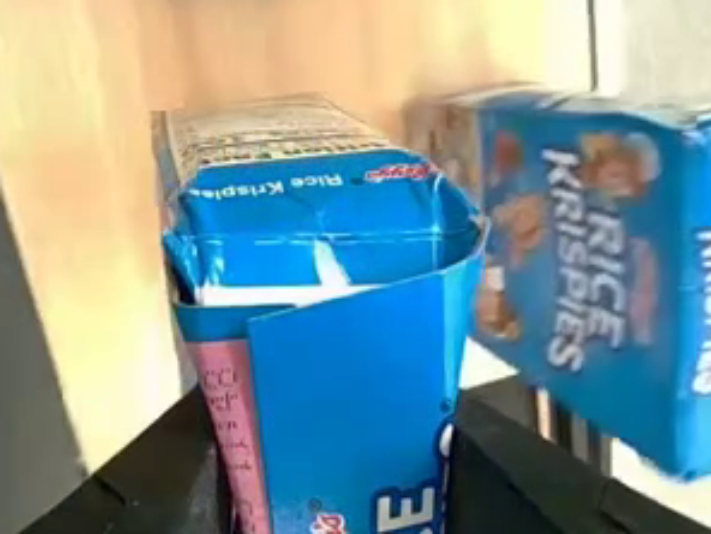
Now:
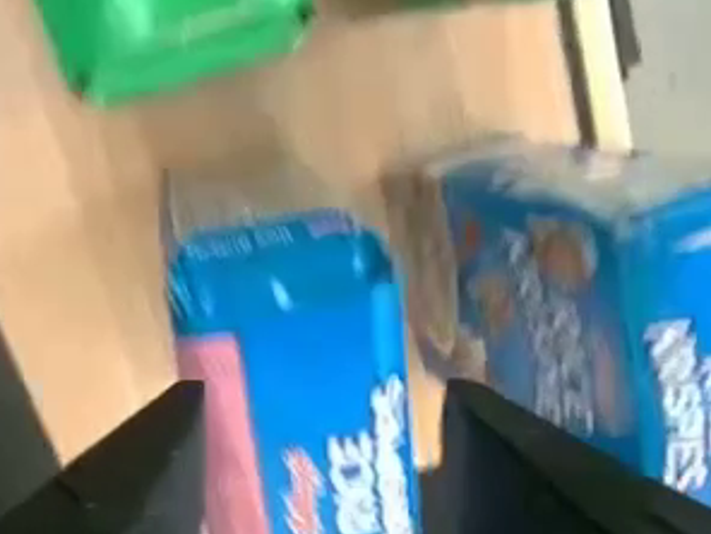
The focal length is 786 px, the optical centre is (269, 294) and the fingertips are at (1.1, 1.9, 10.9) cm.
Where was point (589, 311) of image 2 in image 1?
[636, 224]
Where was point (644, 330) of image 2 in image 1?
[698, 238]
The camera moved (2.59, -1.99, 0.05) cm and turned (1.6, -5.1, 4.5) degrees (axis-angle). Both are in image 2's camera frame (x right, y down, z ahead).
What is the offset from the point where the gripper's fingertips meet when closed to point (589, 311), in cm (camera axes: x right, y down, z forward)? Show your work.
In image 1: (636, 224)
Lens distortion: small
Corrected for the turn = (636, 224) rotated by (-1.6, 5.1, -4.5) degrees = (718, 211)
Parallax in x = 718 - 589 = 129 px
Pixels from centre = 718 - 269 = 449 px
Depth = (focal length * move right - pixels from centre * move ahead) / parallax = (786 * 2.59 - 449 * 0.05) / 129 = (2035.74 - 22.45) / 129 = 2013.29 / 129 = 15.6 cm
Right of the camera = (x - centre x) * depth / focal length = (589 - 269) * 15.6 / 786 = 6.4 cm
Down from the camera = (y - centre y) * depth / focal length = (311 - 294) * 15.6 / 786 = 0.3 cm
Offset = (right, down, depth) - fingertips = (6.4, 0.3, 15.6) - (1.1, 1.9, 10.9) = (5.3, -1.6, 4.7) cm
Is that point where the fingertips would close? no
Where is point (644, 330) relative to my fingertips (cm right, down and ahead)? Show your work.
In image 1: (698, 238)
Lens distortion: small
Corrected for the turn = (698, 238) rotated by (-1.6, 5.1, -4.5) degrees = (787, 219)
Parallax in x = 787 - 644 = 143 px
Pixels from centre = 787 - 269 = 518 px
Depth = (focal length * move right - pixels from centre * move ahead) / parallax = (786 * 2.59 - 518 * 0.05) / 143 = (2035.74 - 25.9) / 143 = 2009.84 / 143 = 14.1 cm
Right of the camera = (x - centre x) * depth / focal length = (644 - 269) * 14.1 / 786 = 6.7 cm
Down from the camera = (y - centre y) * depth / focal length = (330 - 294) * 14.1 / 786 = 0.6 cm
Offset = (right, down, depth) - fingertips = (6.7, 0.6, 14.1) - (1.1, 1.9, 10.9) = (5.6, -1.3, 3.2) cm
Is that point where the fingertips would close? no
